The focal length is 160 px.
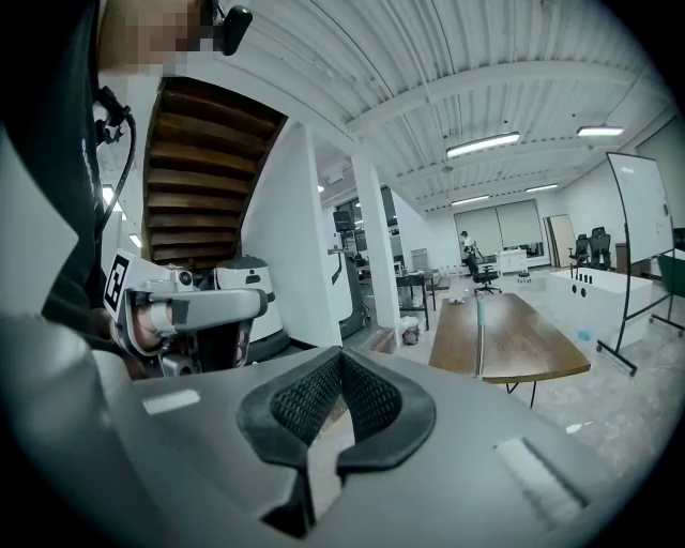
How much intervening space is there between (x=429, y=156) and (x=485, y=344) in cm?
321.3

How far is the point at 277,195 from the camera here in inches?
65.81

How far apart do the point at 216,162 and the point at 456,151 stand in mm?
3031

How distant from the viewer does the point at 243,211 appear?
1910 mm

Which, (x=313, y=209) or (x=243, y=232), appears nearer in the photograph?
(x=313, y=209)

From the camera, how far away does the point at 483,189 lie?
3408mm

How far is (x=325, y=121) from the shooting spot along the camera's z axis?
1326mm

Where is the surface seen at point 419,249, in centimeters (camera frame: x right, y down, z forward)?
(308.8, -73.3, 611.0)

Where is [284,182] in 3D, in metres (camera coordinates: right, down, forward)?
(-0.628, -0.931, 1.583)

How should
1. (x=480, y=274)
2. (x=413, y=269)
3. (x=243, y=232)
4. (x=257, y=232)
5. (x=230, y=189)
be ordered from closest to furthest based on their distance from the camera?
(x=230, y=189), (x=257, y=232), (x=243, y=232), (x=480, y=274), (x=413, y=269)

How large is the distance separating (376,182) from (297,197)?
110.8cm

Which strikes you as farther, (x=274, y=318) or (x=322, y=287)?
(x=274, y=318)

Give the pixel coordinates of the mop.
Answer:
[477, 336]

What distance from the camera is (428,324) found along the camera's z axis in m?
2.17

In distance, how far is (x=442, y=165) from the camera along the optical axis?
2.59m

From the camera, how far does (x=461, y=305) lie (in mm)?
995

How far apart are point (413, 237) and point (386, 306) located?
203.99 inches

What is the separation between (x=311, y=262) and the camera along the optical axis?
1.41 m
